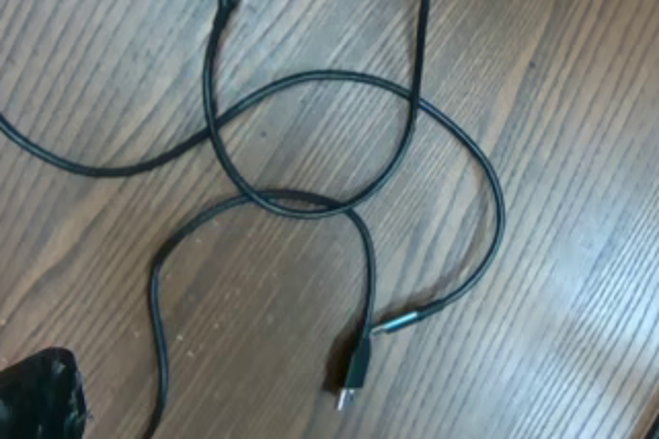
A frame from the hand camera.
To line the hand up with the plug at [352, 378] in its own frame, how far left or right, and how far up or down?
left: 3.5 centimetres, down: 20.4 centimetres
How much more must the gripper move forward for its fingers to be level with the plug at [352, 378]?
20.7 centimetres
